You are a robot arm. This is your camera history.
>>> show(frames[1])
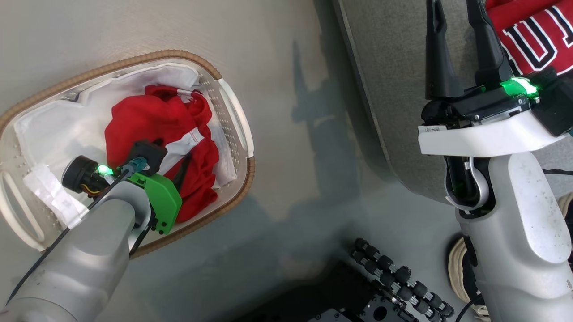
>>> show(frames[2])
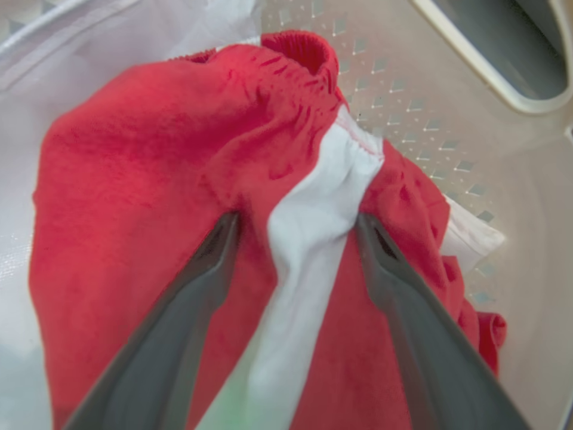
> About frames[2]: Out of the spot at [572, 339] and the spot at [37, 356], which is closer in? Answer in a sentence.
That would be the spot at [572, 339].
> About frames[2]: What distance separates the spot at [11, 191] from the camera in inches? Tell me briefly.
Around 4.7 inches.
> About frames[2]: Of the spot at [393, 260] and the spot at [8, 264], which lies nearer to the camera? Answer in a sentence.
The spot at [393, 260] is closest.
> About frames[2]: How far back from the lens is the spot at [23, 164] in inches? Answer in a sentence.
It's about 4.6 inches away.
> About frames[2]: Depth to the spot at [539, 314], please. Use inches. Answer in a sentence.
I'd estimate 4.6 inches.
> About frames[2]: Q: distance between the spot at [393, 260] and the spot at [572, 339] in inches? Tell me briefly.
approx 3.4 inches
